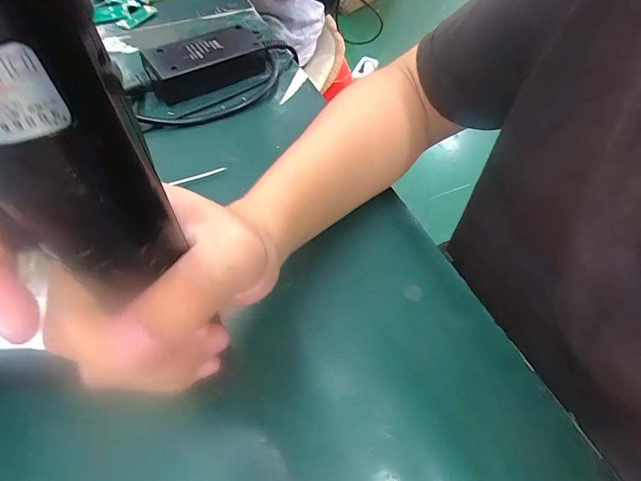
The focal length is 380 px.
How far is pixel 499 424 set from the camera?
24.6 cm

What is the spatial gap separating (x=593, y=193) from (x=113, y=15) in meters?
0.527

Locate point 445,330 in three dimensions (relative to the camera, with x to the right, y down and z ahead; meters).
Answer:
(0.092, 0.066, 0.279)

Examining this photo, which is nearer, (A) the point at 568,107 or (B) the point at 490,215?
(A) the point at 568,107

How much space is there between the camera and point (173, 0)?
0.484 m

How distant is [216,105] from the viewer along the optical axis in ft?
1.258

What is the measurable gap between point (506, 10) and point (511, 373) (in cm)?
25.3

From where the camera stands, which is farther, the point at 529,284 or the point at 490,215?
the point at 490,215

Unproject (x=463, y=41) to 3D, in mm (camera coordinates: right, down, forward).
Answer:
(110, -154, 293)

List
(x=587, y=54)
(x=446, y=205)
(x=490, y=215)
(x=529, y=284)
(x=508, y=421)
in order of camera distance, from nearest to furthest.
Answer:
(x=587, y=54)
(x=508, y=421)
(x=529, y=284)
(x=490, y=215)
(x=446, y=205)

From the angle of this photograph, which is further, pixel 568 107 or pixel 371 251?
pixel 371 251

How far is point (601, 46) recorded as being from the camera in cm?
21.8

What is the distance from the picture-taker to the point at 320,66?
0.824 metres

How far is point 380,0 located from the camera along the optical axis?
2.077m

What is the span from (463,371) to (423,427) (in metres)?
0.048

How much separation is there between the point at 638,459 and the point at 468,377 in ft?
0.334

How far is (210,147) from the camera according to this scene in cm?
38.9

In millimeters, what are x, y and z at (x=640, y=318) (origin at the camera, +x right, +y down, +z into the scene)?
(183, 44, 217)

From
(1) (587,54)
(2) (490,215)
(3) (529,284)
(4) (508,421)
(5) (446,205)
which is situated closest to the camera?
(1) (587,54)

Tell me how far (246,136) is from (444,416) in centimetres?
31.2

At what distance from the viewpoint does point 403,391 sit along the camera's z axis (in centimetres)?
25.7

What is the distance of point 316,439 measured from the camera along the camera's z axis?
242 mm

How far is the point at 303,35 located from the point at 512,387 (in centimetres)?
72.3
